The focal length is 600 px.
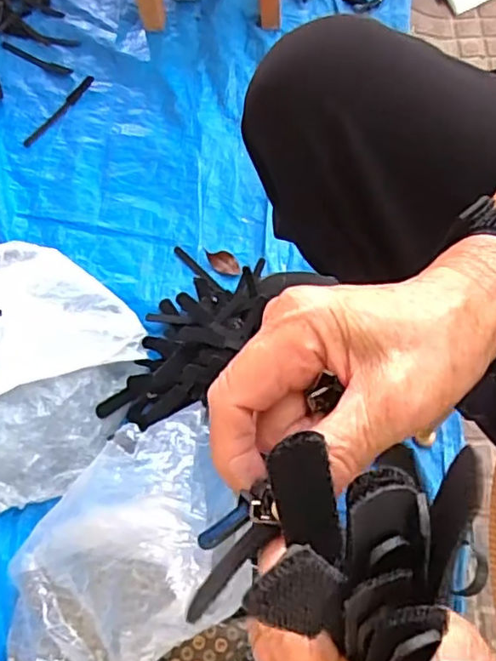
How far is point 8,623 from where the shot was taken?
2.171 feet

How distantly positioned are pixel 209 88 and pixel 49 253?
0.370m

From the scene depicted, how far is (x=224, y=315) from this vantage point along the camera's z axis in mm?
723

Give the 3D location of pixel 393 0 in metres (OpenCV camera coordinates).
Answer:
(0.232, -0.526, 0.897)

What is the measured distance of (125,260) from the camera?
2.586 ft

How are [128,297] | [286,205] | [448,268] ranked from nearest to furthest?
[448,268] → [286,205] → [128,297]

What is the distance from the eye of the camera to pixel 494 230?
0.257m

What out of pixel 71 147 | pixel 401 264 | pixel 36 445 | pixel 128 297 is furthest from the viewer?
pixel 71 147

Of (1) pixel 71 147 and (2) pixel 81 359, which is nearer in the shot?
(2) pixel 81 359

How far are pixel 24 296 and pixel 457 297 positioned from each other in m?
0.509

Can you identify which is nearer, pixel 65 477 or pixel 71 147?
pixel 65 477

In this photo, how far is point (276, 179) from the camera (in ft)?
1.312

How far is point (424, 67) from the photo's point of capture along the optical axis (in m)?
0.352

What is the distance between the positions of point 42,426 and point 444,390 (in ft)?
1.769

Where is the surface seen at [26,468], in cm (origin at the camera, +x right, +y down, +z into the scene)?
(-23.9, 14.5, 66.5)

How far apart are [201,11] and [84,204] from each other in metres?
0.376

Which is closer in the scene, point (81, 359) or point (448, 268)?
point (448, 268)

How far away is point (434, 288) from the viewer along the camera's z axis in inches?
9.27

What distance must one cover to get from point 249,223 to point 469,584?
48.2 centimetres

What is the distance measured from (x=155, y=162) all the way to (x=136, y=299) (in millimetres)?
208

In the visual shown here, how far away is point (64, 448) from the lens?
0.677m

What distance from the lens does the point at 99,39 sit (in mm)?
880

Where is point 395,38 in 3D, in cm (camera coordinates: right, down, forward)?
(9.0, -17.9, 34.8)
